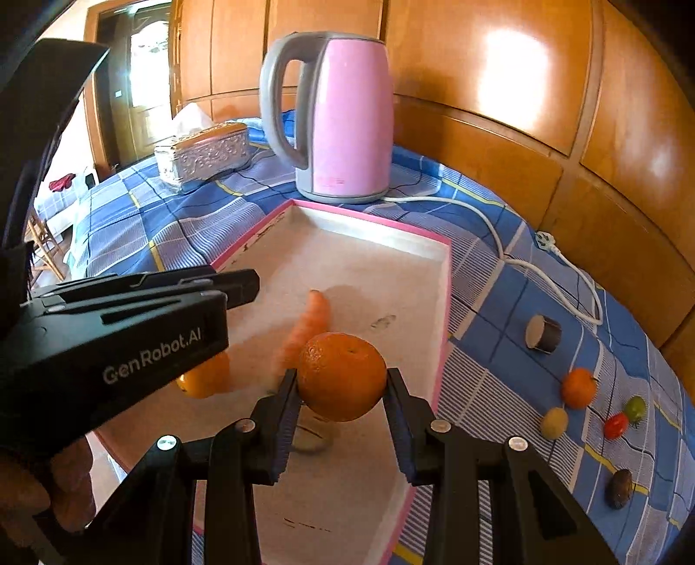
Prompt: Can you tell me whether the spot at (345,85) or the spot at (154,192) is closer to the camera?
Response: Of the spot at (345,85) and the spot at (154,192), the lower depth value goes to the spot at (345,85).

Prompt: Depth to the spot at (542,230), please.
Response: The estimated depth of the spot at (542,230) from the camera is 34.6 cm.

Prompt: Less than 60 cm from the camera: is that where the spot at (524,264) is? Answer yes or no.
Response: Yes.

Prompt: which is deeper the spot at (144,374) or the spot at (310,476)
Response: Between the spot at (310,476) and the spot at (144,374), the one that lies farther from the camera is the spot at (310,476).

Prompt: distance from camera to the spot at (230,235)?
Response: The depth of the spot at (230,235) is 27.4 cm.

Prompt: Find the distance between the spot at (144,374) and the spot at (542,230).
Response: The segment joining the spot at (144,374) and the spot at (542,230) has a length of 50.7 cm.

